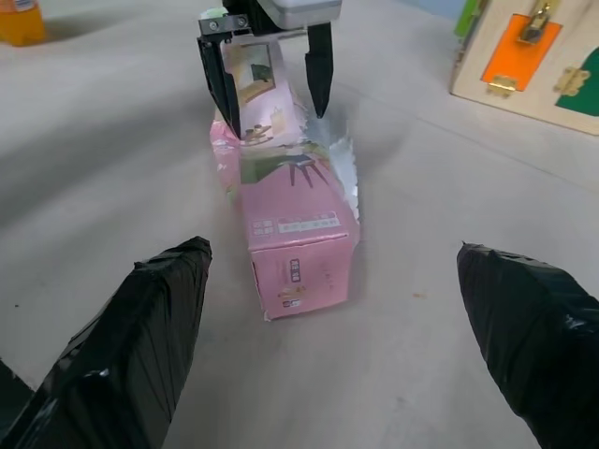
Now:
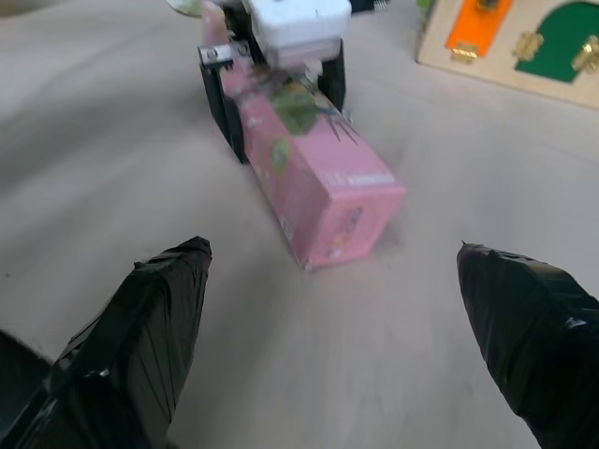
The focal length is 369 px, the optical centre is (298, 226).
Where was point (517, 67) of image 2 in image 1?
[558, 103]
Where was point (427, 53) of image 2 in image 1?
[461, 85]
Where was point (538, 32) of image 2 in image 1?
[584, 68]
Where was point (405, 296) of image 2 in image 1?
[417, 351]
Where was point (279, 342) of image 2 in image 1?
[275, 392]
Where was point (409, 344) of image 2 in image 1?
[416, 407]
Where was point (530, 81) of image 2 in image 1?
[572, 119]
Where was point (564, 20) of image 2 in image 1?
out of view
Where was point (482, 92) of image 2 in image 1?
[519, 127]
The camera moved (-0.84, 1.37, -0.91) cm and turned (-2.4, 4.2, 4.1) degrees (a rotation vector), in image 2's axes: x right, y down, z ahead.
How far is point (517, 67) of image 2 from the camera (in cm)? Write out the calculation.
Match in image 1: (558, 103)
Lens distortion: small
Without the rotation = (558, 103) rotated by (2.4, -4.2, -4.1) degrees = (514, 75)
Parallax in y = 75 - 67 = 8 px, too small to triangulate
Depth ~ 42.3 cm
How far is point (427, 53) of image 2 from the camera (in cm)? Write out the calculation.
Match in image 1: (461, 85)
Lens distortion: small
Without the rotation = (461, 85) rotated by (2.4, -4.2, -4.1) degrees = (421, 61)
Parallax in y = 61 - 53 = 8 px, too small to triangulate
Depth ~ 43.4 cm
